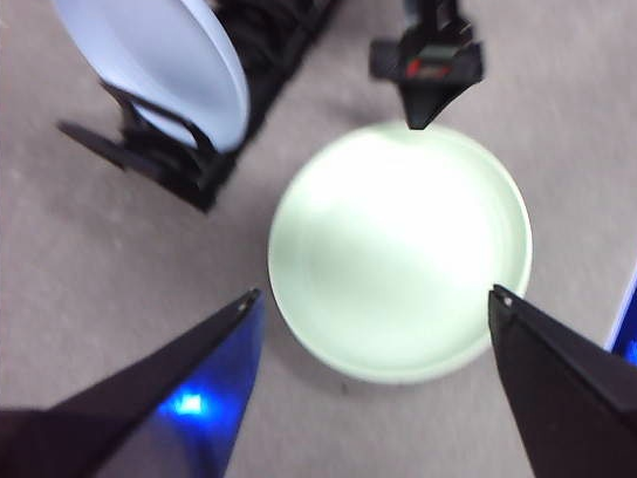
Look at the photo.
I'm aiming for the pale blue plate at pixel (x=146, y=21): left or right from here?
Left
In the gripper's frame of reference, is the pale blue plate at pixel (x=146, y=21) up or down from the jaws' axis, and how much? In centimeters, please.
Up 5.4 centimeters
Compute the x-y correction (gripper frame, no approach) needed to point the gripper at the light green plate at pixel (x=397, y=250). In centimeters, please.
Right 1.7 centimeters / down 11.5 centimeters
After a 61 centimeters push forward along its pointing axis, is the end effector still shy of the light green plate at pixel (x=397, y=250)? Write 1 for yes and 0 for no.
0
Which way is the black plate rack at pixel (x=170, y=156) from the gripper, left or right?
Left
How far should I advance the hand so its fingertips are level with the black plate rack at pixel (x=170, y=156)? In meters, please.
Approx. 0.350 meters
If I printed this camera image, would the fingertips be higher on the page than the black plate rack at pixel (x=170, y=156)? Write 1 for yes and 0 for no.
0
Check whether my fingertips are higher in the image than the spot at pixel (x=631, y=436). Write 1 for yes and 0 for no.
1
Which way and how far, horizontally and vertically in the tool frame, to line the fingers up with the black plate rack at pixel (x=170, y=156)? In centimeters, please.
Left 18.6 centimeters / down 6.2 centimeters
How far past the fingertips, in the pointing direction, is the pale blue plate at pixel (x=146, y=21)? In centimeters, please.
Approx. 34.3 centimeters
